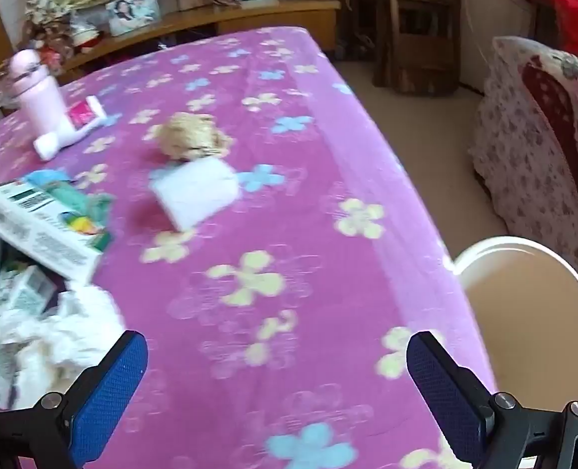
Query: Can you see whether the point at (42, 345) or the point at (334, 195) is farther from the camera?
Result: My answer is the point at (334, 195).
Query: Is the point at (156, 354) further back in the scene than the point at (441, 100)?
Result: no
Query: Could you estimate how far the point at (105, 279) is from the camera, in centimetres?
Result: The depth is 20.6 cm.
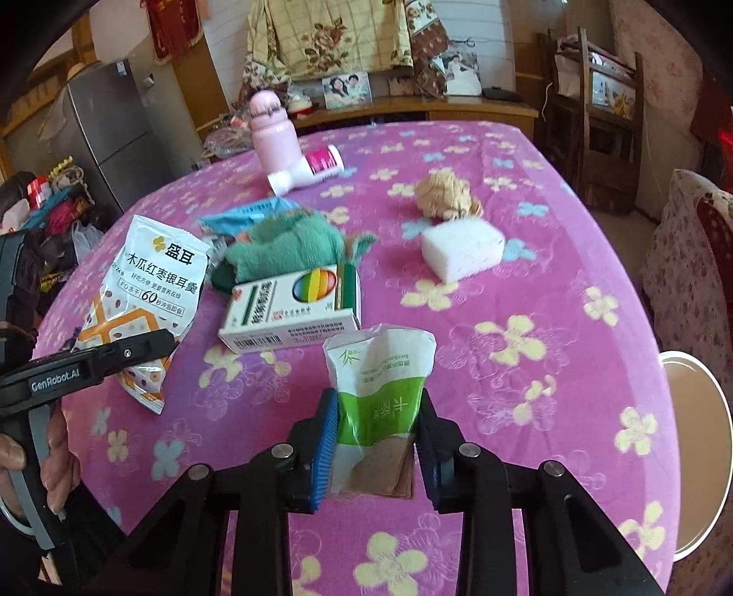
Query: Can you see whether the point at (170, 339) or the point at (299, 455) is farther from the camera?
Result: My answer is the point at (170, 339).
Query: Is the point at (170, 284) further back in the scene than the point at (319, 264)?
Result: no
Query: Could you estimate how far the point at (309, 374) is from the camera, in centimetres?
Result: The depth is 18.6 cm.
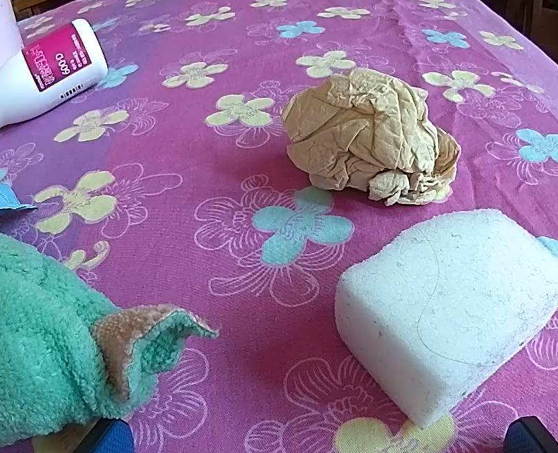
Query: Can you see whether the point at (428, 422) or the point at (345, 162) is farther from the camera?
Result: My answer is the point at (345, 162).
Query: Is the point at (543, 97) further back in the scene than the point at (325, 162)?
Result: yes
Query: Could you estimate how far the point at (323, 378) is from the camera, in centimetres?
Result: The depth is 11.7 cm.
